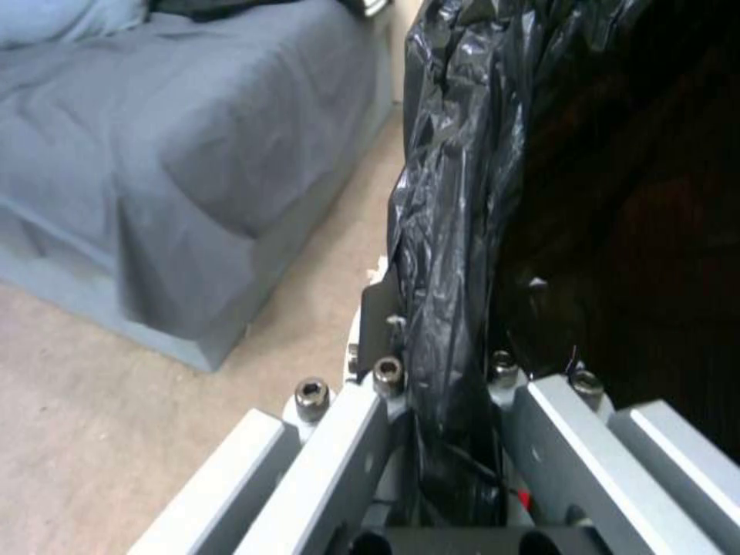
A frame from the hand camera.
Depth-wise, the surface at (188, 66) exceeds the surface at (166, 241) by 152 mm.
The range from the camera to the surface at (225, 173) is 497 mm.
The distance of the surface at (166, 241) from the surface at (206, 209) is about 56 mm.
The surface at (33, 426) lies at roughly 614 mm from the camera.
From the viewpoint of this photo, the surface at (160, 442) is 552 mm away.
